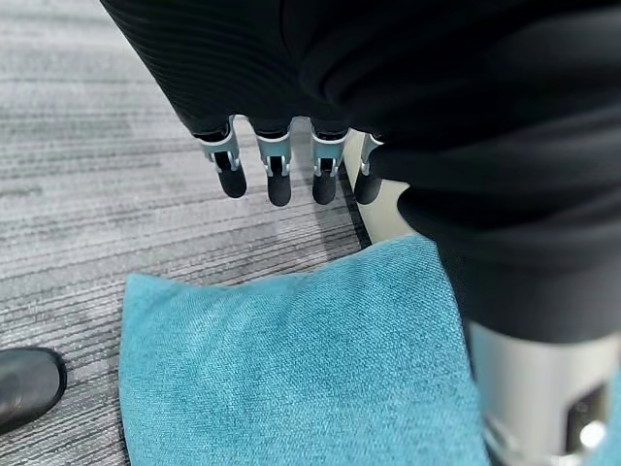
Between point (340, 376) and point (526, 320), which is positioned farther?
point (340, 376)

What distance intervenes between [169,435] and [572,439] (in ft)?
0.745

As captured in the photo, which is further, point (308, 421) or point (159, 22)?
point (308, 421)

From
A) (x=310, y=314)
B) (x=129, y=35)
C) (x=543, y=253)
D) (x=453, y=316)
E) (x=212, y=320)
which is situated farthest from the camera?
(x=212, y=320)

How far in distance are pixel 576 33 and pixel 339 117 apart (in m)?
0.078

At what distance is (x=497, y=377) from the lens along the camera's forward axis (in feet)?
0.223

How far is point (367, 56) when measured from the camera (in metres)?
0.056

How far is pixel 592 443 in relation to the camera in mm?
63

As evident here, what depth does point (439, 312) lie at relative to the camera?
154 millimetres

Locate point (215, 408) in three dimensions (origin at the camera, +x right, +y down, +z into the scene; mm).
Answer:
(-63, 99, 191)

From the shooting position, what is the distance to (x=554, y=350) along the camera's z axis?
0.191 ft

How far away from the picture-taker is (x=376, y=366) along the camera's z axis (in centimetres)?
15.6

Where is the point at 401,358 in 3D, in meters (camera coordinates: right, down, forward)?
(0.042, 0.055, 0.153)

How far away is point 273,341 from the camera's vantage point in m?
0.188

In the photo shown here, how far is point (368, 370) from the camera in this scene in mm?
157

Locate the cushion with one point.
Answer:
(291, 370)

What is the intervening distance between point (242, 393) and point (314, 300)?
0.233ft

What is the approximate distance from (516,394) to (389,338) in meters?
0.094
